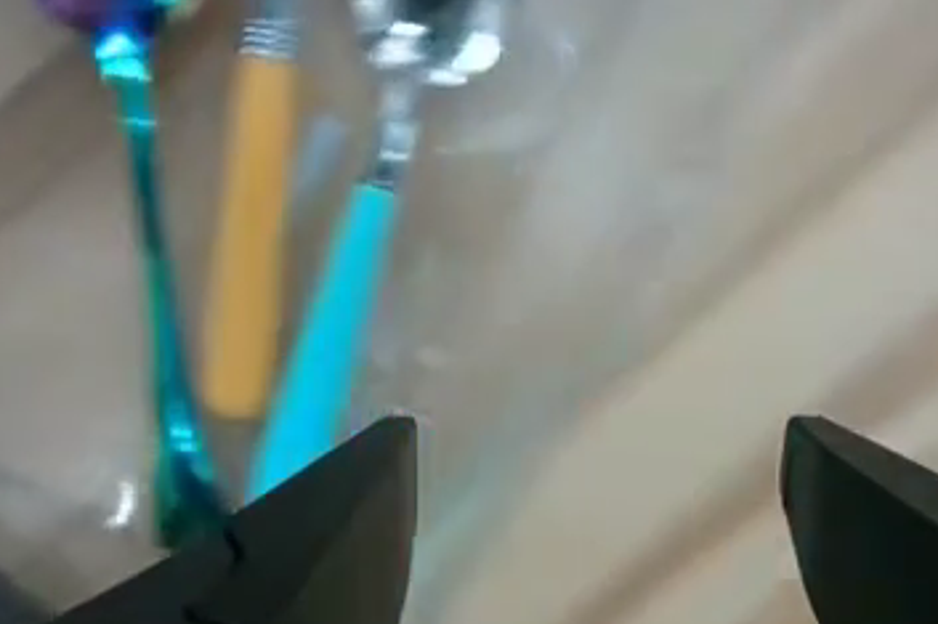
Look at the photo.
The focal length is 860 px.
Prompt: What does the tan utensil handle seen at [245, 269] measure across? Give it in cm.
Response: 1.7

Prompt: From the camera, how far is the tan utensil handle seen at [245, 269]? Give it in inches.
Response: 8.7

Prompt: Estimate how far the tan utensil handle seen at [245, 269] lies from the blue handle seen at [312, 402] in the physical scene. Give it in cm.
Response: 4.0

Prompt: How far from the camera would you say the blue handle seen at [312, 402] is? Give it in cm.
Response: 23.3

